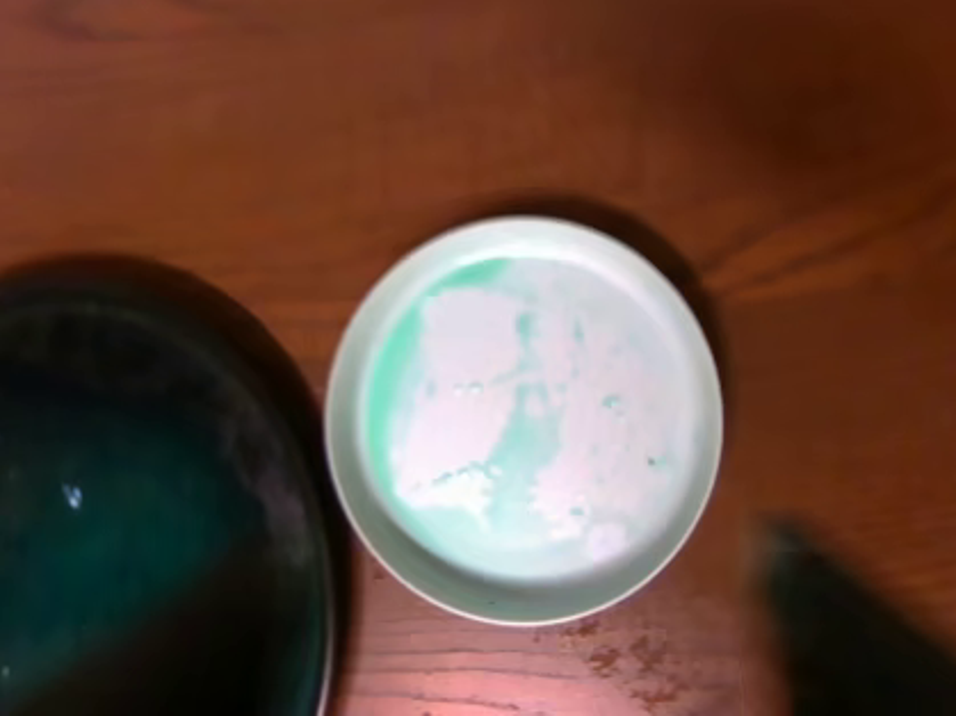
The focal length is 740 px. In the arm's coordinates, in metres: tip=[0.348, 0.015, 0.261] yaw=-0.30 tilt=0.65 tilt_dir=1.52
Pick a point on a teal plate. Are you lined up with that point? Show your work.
Teal plate: at (60, 557)
Spot straight below the gripper: (620, 486)
Gap right in the picture ≈ -0.305 m
Gap up in the picture ≈ -0.044 m
Picture right, in the arm's axes = (cos(yaw), sin(yaw)) = (cos(-0.30), sin(-0.30)) = (0.955, -0.296)
Picture up, in the arm's axes = (-sin(yaw), cos(yaw)) = (0.296, 0.955)
Move = gap right · picture right + gap up · picture up = -0.305 · (0.955, -0.296) + (-0.044) · (0.296, 0.955) = (-0.304, 0.048) m
New position = tip + move = (0.348, 0.015) + (-0.304, 0.048) = (0.044, 0.063) m
Distance to move = √((-0.304)² + 0.048²) = 0.308 m
Lined up (within 0.02 m)? 0.308 ≥ 0.02, so no
